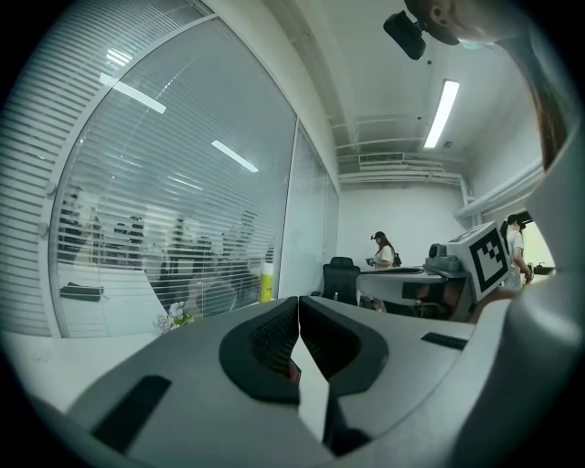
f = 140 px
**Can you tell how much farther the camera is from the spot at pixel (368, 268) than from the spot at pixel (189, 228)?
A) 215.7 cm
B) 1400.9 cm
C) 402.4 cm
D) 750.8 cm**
A)

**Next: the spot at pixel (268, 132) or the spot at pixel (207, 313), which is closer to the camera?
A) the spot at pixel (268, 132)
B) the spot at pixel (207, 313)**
B)

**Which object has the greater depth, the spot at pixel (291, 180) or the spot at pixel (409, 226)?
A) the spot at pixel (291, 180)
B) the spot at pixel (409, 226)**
B)

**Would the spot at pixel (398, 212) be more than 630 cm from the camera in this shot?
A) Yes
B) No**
B)

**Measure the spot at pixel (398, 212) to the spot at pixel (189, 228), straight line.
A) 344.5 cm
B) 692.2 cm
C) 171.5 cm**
A)

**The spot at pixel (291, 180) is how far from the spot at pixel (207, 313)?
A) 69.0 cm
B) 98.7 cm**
B)

